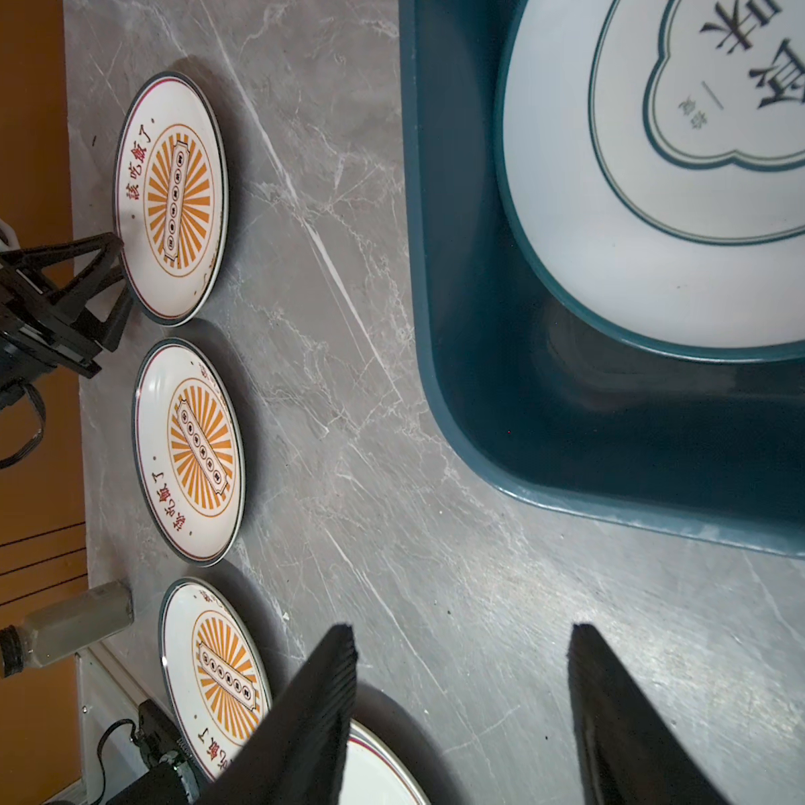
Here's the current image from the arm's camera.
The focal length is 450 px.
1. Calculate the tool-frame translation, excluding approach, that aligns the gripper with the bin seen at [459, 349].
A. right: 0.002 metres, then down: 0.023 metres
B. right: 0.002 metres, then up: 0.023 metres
B
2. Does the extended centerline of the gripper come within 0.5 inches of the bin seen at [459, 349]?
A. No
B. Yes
A
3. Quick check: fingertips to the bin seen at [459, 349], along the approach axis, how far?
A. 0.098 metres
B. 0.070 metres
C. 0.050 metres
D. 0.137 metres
A
